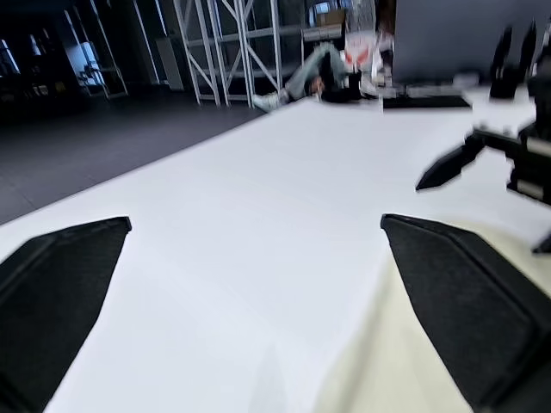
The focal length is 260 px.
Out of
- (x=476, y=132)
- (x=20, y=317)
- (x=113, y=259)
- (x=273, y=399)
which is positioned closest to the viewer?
(x=20, y=317)

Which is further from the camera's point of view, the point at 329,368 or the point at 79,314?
the point at 329,368

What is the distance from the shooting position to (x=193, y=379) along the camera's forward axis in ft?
0.574

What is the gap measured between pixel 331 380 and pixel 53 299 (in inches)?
6.47

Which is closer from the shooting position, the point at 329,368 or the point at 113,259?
the point at 113,259

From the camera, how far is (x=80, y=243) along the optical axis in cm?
7.3

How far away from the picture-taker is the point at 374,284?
239 millimetres

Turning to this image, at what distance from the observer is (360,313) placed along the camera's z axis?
212mm

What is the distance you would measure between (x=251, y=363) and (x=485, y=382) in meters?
0.156

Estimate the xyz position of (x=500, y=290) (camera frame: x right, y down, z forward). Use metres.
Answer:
(0.046, 0.015, 0.052)

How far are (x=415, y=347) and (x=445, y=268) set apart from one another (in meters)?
0.156

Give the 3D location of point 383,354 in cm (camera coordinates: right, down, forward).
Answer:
(7.7, 9.6, 18.2)

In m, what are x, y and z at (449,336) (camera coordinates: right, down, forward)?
(0.044, 0.030, 0.065)

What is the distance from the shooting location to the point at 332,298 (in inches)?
8.93

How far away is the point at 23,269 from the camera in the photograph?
0.056 m

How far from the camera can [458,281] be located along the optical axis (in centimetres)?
6.2

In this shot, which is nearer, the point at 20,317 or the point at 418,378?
the point at 20,317

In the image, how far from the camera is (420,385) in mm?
164

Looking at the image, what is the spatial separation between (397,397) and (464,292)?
13.9cm

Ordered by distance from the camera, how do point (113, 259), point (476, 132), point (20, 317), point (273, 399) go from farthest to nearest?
point (476, 132), point (273, 399), point (113, 259), point (20, 317)

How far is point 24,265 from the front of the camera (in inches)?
2.23

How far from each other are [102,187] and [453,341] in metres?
0.556

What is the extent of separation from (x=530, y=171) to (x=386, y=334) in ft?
0.605
